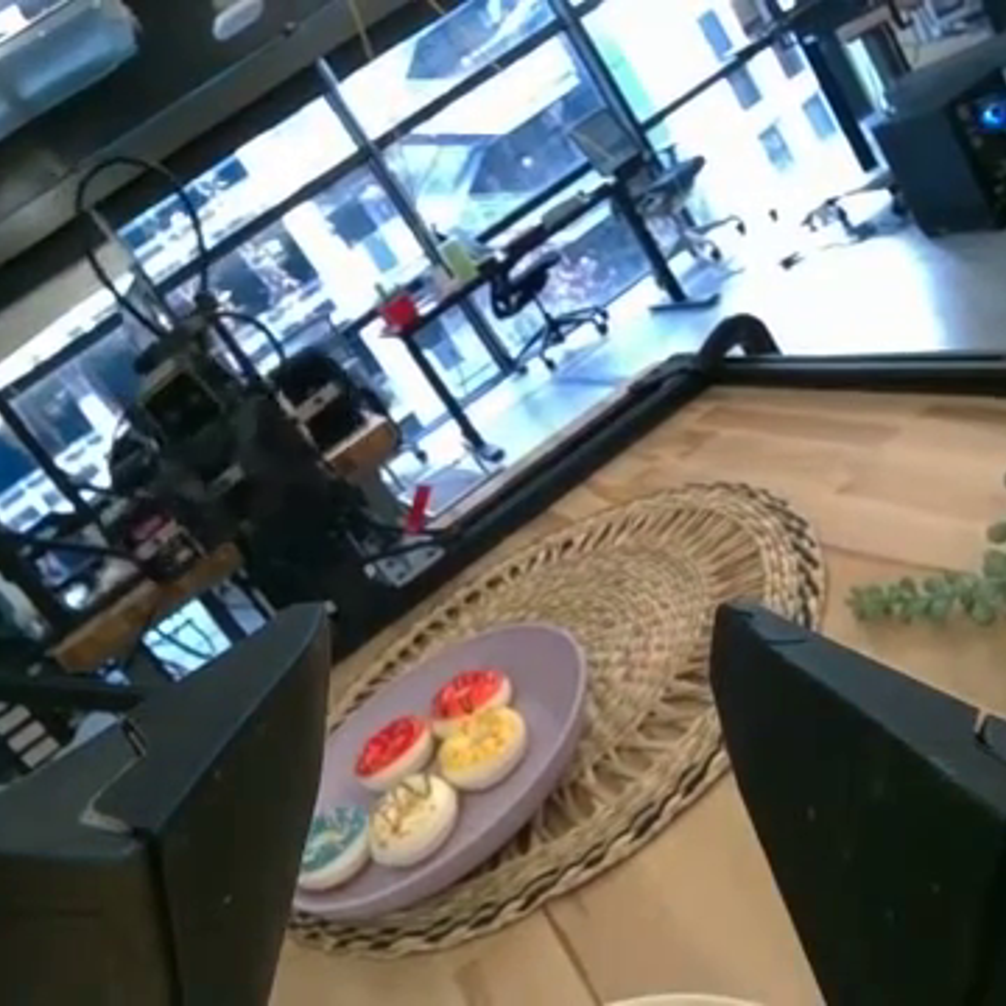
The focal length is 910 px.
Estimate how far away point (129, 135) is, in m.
3.92
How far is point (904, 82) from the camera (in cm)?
326.4
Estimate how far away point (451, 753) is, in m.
0.45
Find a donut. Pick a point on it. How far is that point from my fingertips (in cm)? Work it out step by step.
Where the fingertips would meet: pixel (541, 652), depth ~ 10.9 cm
Donut: pixel (417, 808), depth ~ 42.8 cm
Ahead = object depth - fingertip depth = 42.8 - 10.9 = 31.9 cm
Right of the fingertips ~ -2.7 cm
Down from the fingertips ~ 12.8 cm
Straight-line distance = sqrt(ahead**2 + right**2 + down**2) = sqrt(31.9**2 + (-2.7)**2 + 12.8**2) = 34.5 cm
